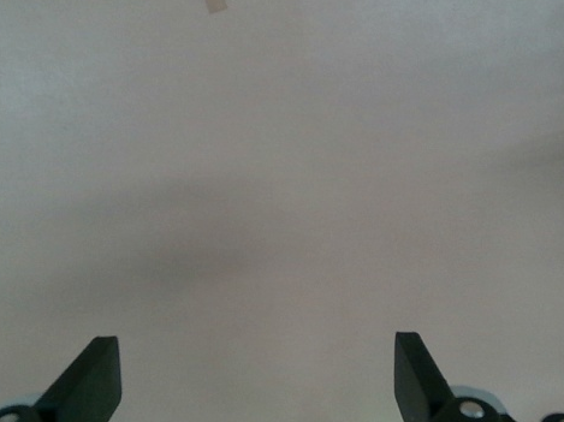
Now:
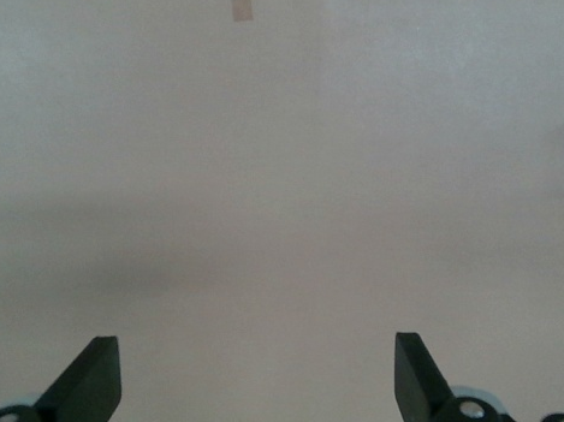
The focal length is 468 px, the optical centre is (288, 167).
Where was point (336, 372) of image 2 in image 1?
[377, 332]
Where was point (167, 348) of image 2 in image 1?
[214, 334]
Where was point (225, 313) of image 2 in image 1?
[260, 294]
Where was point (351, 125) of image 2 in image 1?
[347, 92]
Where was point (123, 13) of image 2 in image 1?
[104, 30]
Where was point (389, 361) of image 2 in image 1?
[428, 314]
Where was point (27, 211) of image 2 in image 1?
[61, 231]
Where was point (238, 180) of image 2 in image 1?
[247, 168]
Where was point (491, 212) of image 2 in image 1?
[507, 152]
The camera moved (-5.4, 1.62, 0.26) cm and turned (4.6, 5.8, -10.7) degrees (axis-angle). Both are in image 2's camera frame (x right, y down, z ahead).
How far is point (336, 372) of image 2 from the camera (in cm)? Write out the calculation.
In image 1: (377, 332)
Lens distortion: small
Corrected for the turn = (377, 332) rotated by (-4.6, -5.8, 10.7) degrees = (295, 383)
Parallax in x = 295 - 336 = -41 px
Pixels from centre = 295 - 288 = 7 px
Depth = (focal length * move right - pixels from centre * move ahead) / parallax = (468 * (-5.4) - 7 * 0.26) / (-41) = (-2527.2 - 1.82) / (-41) = -2529.02 / (-41) = 61.7 cm
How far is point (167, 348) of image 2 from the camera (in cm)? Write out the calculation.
In image 1: (214, 334)
Lens distortion: small
Corrected for the turn = (214, 334) rotated by (-4.6, -5.8, 10.7) degrees = (126, 360)
Parallax in x = 126 - 167 = -41 px
Pixels from centre = 126 - 288 = -162 px
Depth = (focal length * move right - pixels from centre * move ahead) / parallax = (468 * (-5.4) - (-162) * 0.26) / (-41) = (-2527.2 - (-42.12)) / (-41) = -2485.08 / (-41) = 60.6 cm
